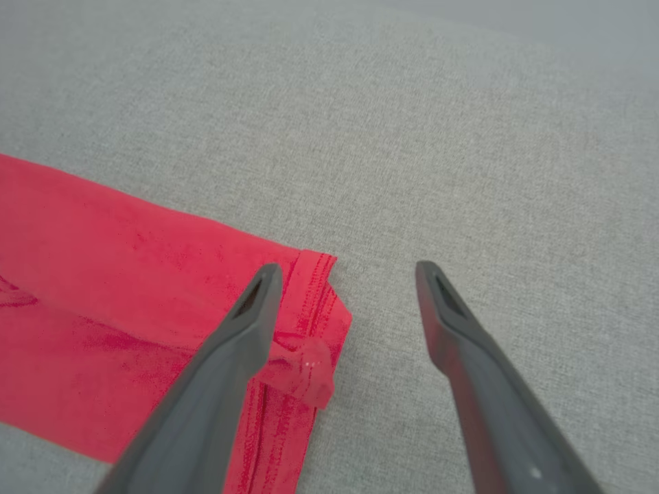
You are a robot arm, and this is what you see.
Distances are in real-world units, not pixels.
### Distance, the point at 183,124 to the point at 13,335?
Roughly 17.2 cm.

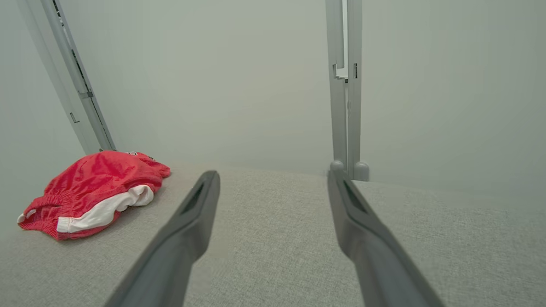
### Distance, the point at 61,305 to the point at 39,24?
Roughly 100.1 cm.

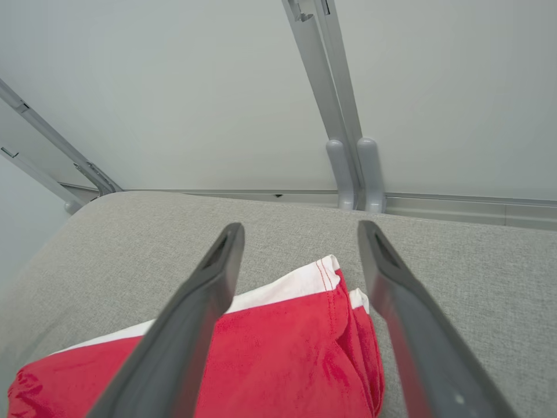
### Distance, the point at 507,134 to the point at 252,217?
Roughly 42.3 cm.

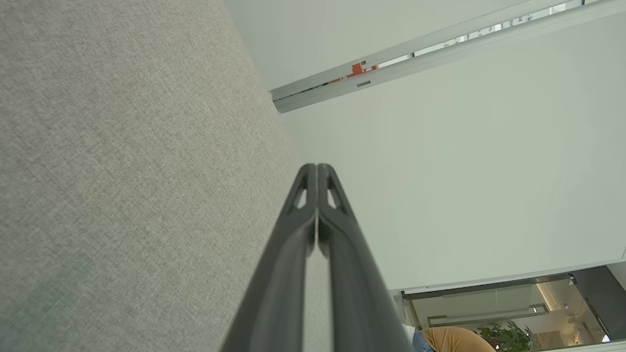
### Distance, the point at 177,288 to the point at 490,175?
Roughly 91.2 cm.

